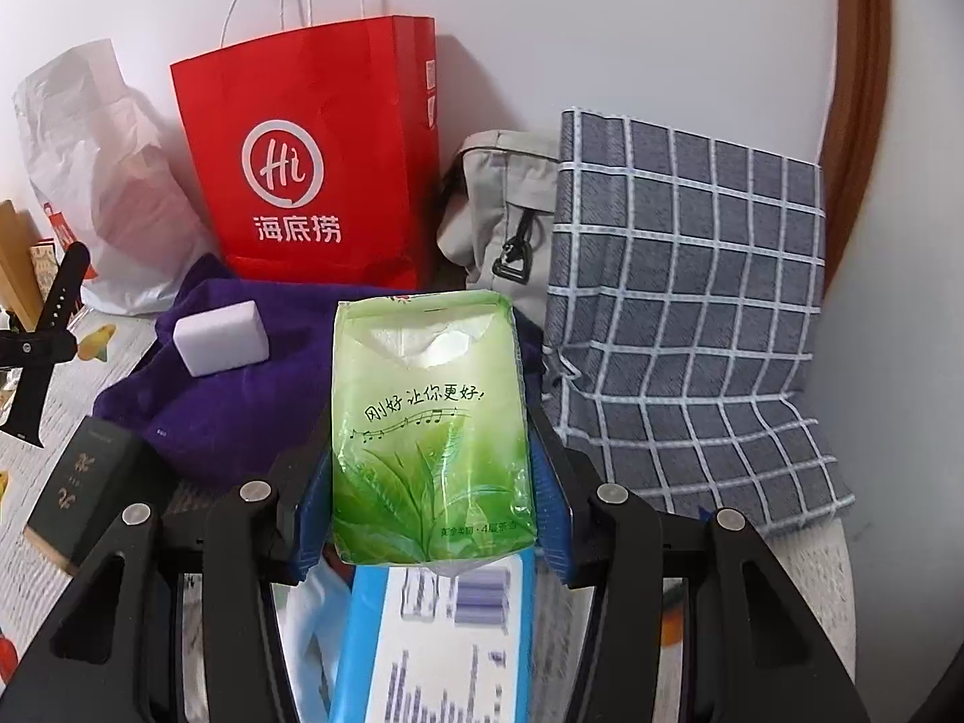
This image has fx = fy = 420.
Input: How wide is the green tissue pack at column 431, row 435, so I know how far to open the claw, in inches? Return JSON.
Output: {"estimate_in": 2.0}
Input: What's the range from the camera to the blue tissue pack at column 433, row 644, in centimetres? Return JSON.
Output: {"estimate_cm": 14.1}
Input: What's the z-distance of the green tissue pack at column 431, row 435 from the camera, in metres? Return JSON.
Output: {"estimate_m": 0.102}
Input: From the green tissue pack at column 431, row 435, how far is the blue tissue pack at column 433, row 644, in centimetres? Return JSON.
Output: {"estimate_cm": 12.5}
